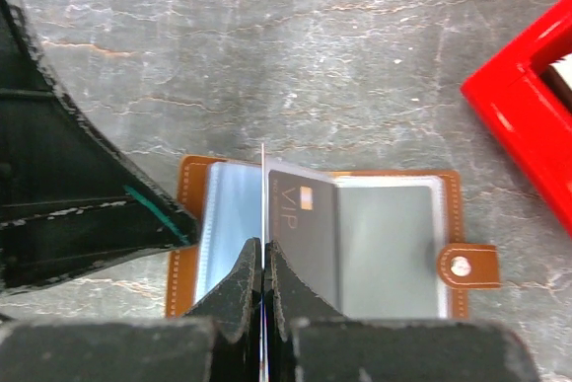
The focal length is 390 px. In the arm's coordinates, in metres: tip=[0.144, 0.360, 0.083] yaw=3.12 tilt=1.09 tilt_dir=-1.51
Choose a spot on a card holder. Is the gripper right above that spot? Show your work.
Card holder: at (465, 267)
Going straight down, the gripper lands at: (283, 260)
Gap right in the picture: about 0.089 m
Gap up in the picture: about -0.005 m
Picture right, in the arm's axes = (cos(yaw), sin(yaw)) = (cos(3.12), sin(3.12)) = (-1.000, 0.022)
Picture up, in the arm's axes = (-sin(yaw), cos(yaw)) = (-0.022, -1.000)
Move = gap right * picture right + gap up * picture up = 0.089 * (-1.000, 0.022) + (-0.005) * (-0.022, -1.000) = (-0.089, 0.007) m
Target = tip + move = (0.144, 0.360) + (-0.089, 0.007) = (0.055, 0.367) m
Distance to move = sqrt((-0.089)^2 + 0.007^2) = 0.089 m
Lined up (within 0.02 m)? 0.089 >= 0.02, so no
